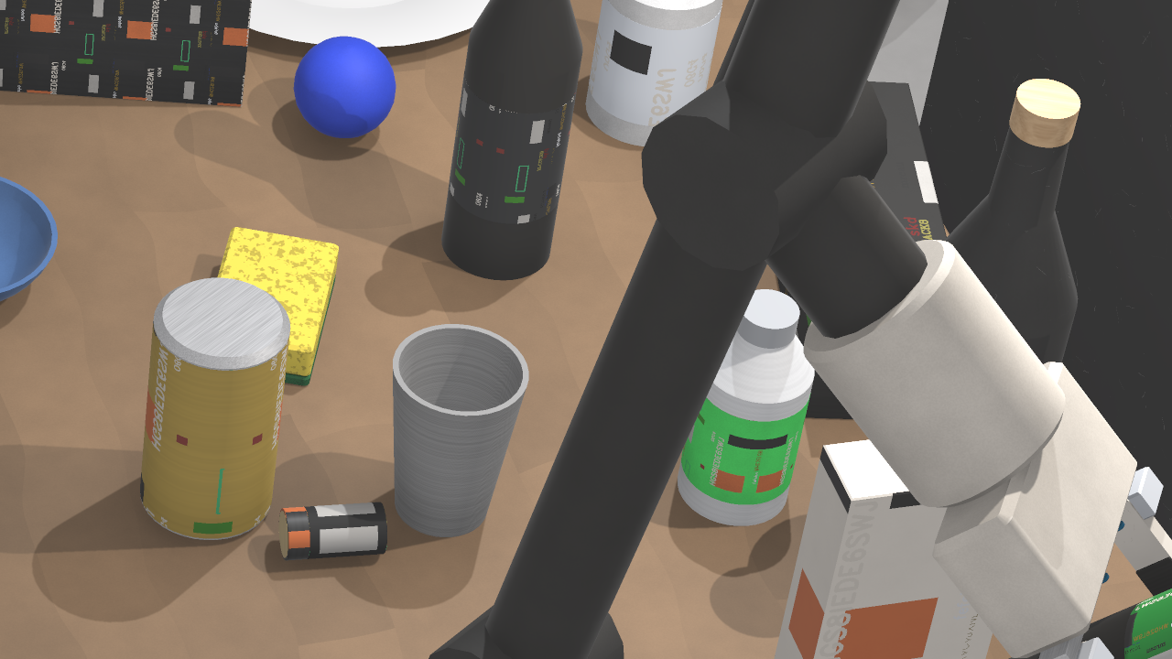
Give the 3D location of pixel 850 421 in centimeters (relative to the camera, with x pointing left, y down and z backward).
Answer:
(-13.9, 4.9, -213.3)

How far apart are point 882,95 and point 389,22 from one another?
308 millimetres

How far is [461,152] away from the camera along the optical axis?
7.038ft

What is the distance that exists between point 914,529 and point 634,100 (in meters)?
0.485

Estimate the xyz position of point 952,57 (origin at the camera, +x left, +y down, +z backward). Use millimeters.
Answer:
(-258, -191, -2837)

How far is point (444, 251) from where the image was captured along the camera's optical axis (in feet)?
7.198

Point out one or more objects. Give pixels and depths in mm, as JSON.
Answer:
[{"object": "battery", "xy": [332, 531], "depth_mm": 1988}, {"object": "cup", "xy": [452, 424], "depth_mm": 1964}]

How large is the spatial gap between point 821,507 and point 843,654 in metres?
0.080

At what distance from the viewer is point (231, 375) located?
192.7 cm

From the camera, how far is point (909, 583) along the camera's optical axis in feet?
6.159

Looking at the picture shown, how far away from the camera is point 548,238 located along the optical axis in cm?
218.5

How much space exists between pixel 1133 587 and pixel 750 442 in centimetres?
21.5

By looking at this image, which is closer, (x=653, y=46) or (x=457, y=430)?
(x=457, y=430)

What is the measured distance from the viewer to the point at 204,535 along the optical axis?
78.56 inches

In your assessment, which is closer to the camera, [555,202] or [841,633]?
[841,633]

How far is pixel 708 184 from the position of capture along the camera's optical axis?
146.4 centimetres

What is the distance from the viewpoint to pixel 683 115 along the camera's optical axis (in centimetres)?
145.5
